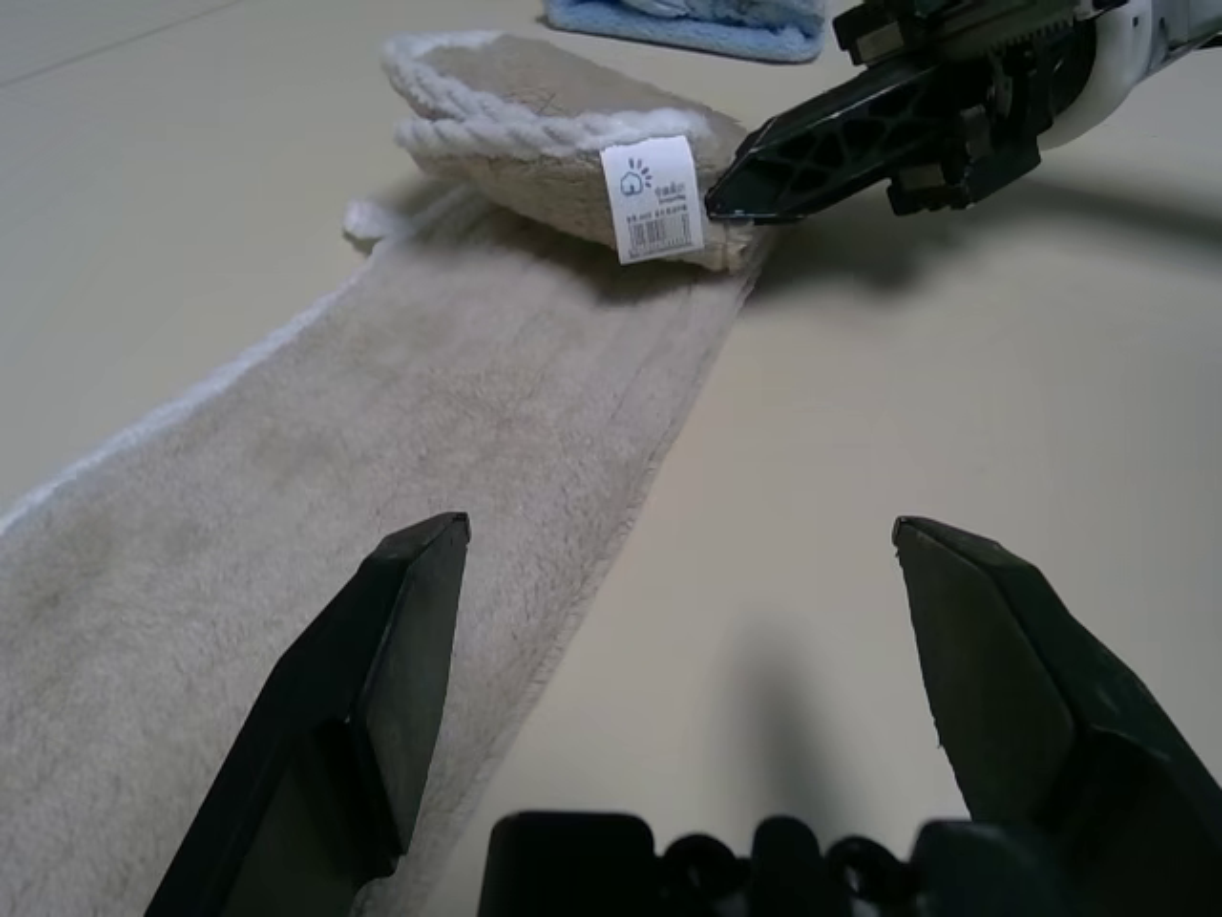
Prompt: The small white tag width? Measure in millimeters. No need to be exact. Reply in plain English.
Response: I'd estimate 28 millimetres.

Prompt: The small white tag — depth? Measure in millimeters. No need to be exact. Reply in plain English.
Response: 234 millimetres.

